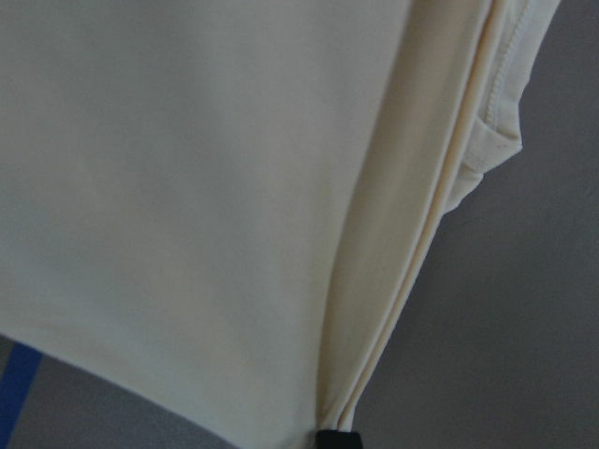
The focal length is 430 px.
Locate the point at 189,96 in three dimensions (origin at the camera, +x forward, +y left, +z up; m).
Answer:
(0.160, 0.041, 0.047)

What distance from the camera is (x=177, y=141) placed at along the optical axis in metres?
0.17

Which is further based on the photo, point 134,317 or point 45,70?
point 134,317

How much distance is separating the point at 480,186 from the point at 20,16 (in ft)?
0.64

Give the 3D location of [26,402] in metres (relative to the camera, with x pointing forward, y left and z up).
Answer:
(0.164, 0.104, -0.068)

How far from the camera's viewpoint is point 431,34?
175 millimetres

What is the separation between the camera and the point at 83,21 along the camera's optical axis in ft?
0.48

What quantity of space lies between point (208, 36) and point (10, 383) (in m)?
0.15

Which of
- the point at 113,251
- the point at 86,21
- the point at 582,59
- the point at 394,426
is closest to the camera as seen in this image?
the point at 86,21

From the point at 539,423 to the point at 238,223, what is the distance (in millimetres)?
245

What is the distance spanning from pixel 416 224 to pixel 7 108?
152 millimetres

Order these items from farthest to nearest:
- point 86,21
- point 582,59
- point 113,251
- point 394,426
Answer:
point 394,426 > point 582,59 > point 113,251 > point 86,21

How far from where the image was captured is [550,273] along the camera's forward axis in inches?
9.48

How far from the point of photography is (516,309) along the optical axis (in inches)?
9.46

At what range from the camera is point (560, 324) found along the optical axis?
25.6 centimetres

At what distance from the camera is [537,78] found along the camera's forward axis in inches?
7.82

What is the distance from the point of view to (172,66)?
15.6cm

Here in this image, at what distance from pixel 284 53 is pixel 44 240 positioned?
0.11 m

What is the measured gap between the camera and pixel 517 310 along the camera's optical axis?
0.24 meters

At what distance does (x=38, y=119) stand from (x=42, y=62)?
1.9cm

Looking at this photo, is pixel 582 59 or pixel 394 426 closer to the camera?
pixel 582 59

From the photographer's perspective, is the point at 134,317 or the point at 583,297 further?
the point at 583,297

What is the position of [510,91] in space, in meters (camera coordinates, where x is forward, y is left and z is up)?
(0.195, -0.095, 0.060)
